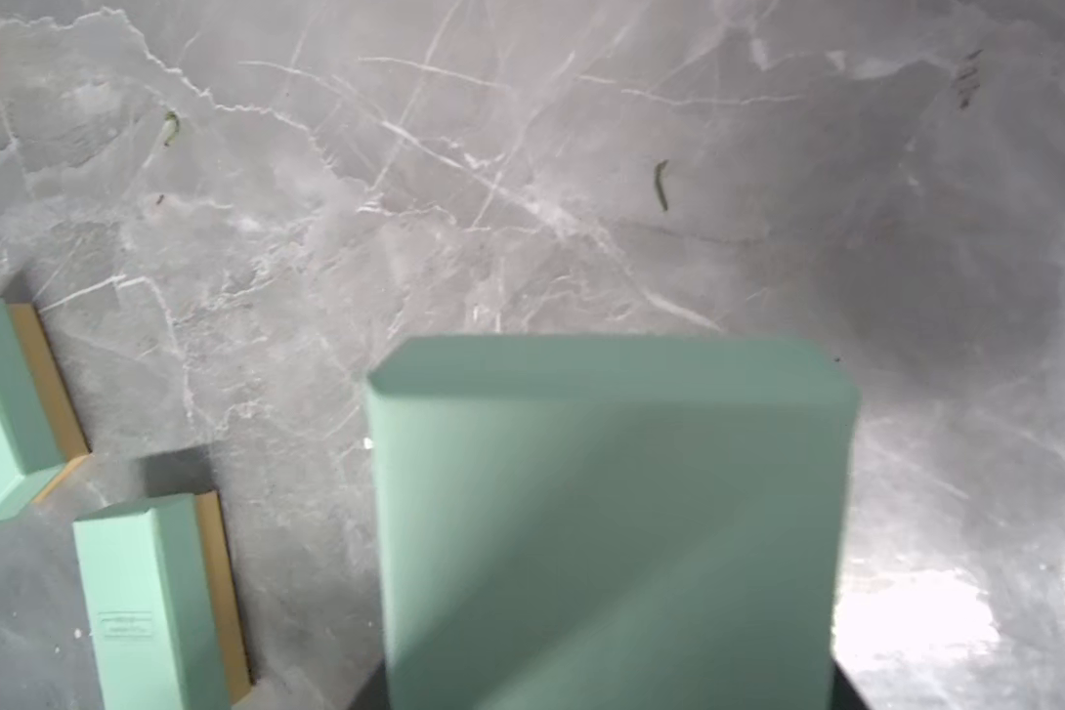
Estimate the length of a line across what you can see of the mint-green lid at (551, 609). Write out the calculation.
Real size ≈ 4.9 cm
Edge pixels: (383, 609), (832, 609)
Size in the image = 832 - 383 = 449 px
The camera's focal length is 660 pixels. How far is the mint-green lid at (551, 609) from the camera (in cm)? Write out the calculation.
Distance from the camera = focal length · real size / size in the image = 660 · 4.9 / 449 = 7.2 cm
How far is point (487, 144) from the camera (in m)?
0.20
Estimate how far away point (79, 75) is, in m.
0.29
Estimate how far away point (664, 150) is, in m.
0.18
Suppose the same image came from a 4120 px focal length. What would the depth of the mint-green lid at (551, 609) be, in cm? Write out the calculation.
Distance from the camera = focal length · real size / size in the image = 4120 · 4.9 / 449 = 45.0 cm
